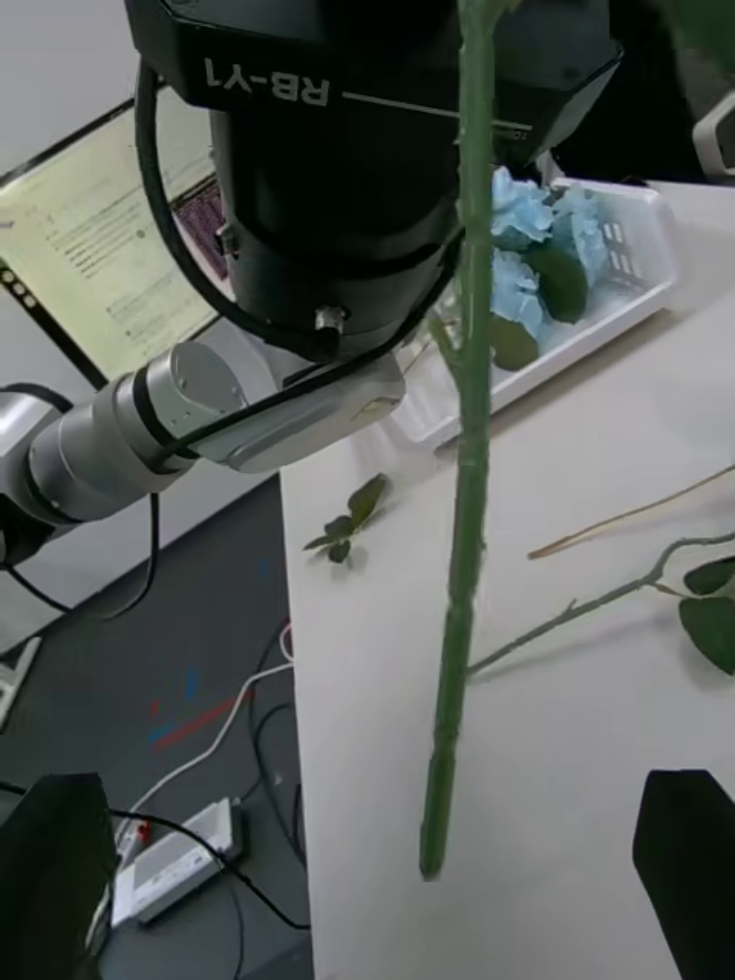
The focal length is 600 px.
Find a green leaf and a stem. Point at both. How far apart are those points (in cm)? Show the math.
Green leaf: pixel (562, 284), depth ≈ 71.8 cm
Stem: pixel (659, 567), depth ≈ 43.0 cm
Difference across the image ≈ 30.5 cm
Depth difference = 71.8 - 43.0 = 28.8 cm
Total distance = √(difference across the image² + depth difference²) = √(30.5² + 28.8²) = 41.9 cm
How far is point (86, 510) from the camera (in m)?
0.385
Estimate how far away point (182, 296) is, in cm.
194.8
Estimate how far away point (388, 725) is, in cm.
46.5
